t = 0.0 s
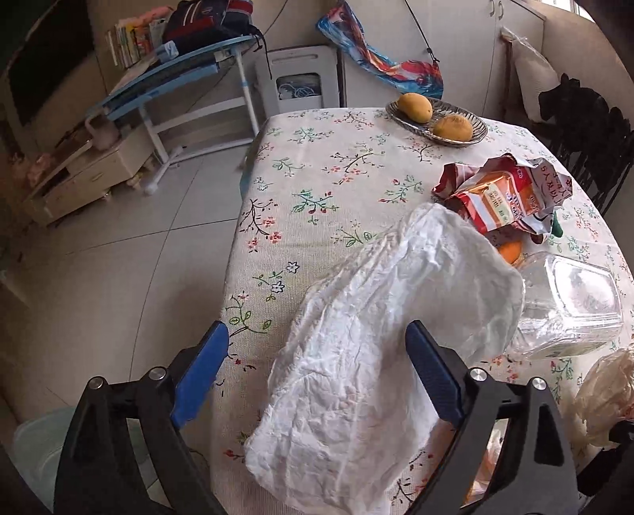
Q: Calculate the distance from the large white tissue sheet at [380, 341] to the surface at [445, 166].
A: Best guess: 6.8 inches.
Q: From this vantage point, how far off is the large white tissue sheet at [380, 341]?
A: I'd estimate 4.0 inches.
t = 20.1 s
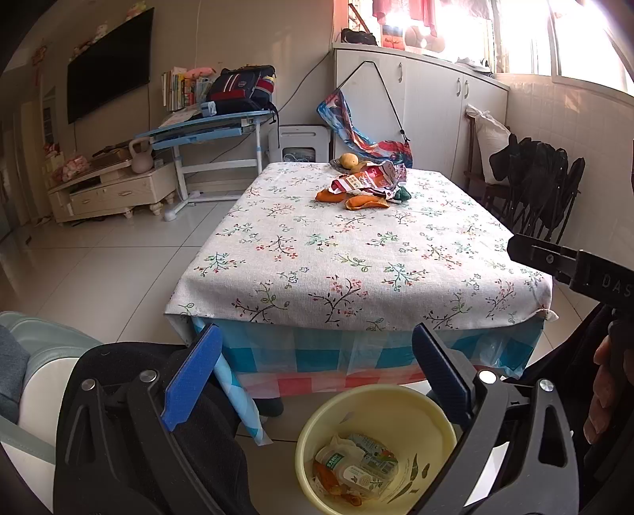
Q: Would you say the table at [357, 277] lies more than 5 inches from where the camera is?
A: yes
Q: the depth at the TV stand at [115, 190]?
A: Roughly 50.1 inches.
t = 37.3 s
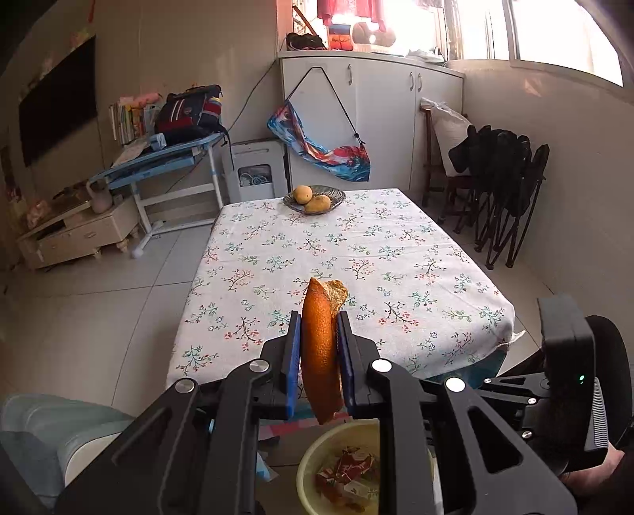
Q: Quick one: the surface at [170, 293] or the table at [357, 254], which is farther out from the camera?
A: The farther one is the surface at [170, 293].
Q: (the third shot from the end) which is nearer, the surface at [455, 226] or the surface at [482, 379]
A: Looks like the surface at [482, 379].
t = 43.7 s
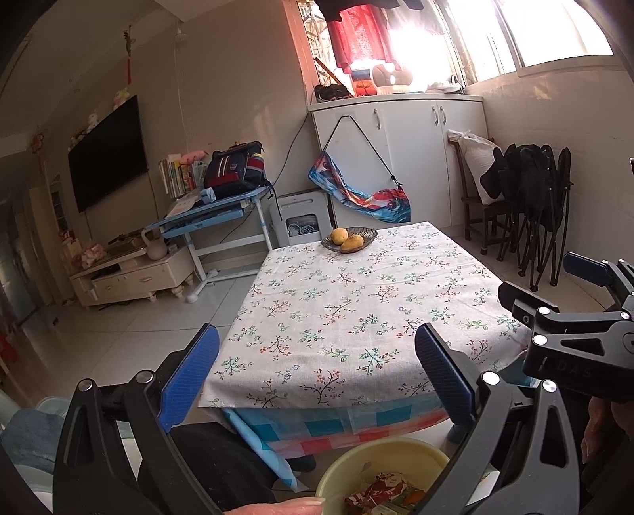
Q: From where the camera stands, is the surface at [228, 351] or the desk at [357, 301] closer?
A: The surface at [228, 351] is in front.
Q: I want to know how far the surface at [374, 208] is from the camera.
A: Its depth is about 54.9 inches.
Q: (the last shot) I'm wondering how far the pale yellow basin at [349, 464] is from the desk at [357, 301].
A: Looks like 11.9 inches.
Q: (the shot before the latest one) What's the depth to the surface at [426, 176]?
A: 56.5 inches or so.
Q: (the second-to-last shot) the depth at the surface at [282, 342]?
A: 3.8 inches.
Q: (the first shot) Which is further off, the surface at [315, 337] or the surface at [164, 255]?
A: I'd go with the surface at [164, 255].
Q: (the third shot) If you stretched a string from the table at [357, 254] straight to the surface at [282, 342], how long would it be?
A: Straight line: 13.7 inches.
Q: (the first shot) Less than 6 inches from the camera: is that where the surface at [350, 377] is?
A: yes
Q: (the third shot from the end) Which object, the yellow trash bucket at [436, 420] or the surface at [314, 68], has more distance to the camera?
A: The surface at [314, 68] is the farther one.
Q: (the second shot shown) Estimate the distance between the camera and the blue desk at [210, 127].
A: It's roughly 41.9 inches from the lens.
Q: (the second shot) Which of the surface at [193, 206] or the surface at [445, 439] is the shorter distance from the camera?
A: I'd say the surface at [445, 439].
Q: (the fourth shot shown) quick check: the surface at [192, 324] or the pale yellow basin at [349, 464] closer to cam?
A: Looks like the pale yellow basin at [349, 464].
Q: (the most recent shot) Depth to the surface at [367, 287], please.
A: I'd estimate 17.9 inches.
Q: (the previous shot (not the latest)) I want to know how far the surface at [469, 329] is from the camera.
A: I'd estimate 10.6 inches.
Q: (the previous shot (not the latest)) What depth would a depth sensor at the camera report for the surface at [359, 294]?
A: The surface at [359, 294] sits about 13.7 inches away.
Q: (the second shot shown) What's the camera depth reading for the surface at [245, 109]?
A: It's roughly 39.8 inches from the lens.
